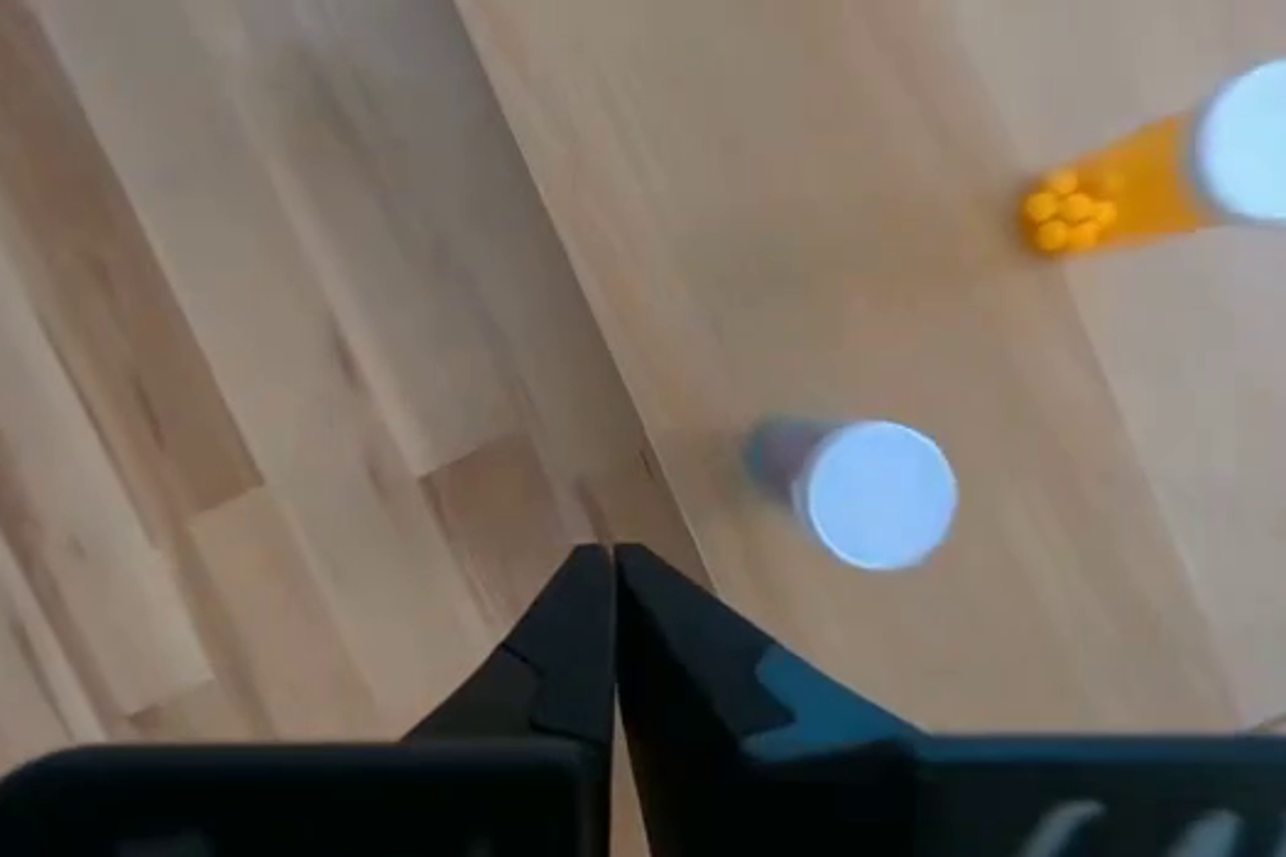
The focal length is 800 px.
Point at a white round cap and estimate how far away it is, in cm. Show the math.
Pixel: (1255, 118)
Edges: (1252, 69), (1252, 221)
Apparent span = 221 - 69 = 152 px
True span ≈ 2.5 cm
Depth = focal length * true span / apparent span = 800 * 2.5 / 152 = 13.2 cm
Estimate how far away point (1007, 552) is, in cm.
20.4
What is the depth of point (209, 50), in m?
0.244
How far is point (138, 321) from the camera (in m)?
0.251
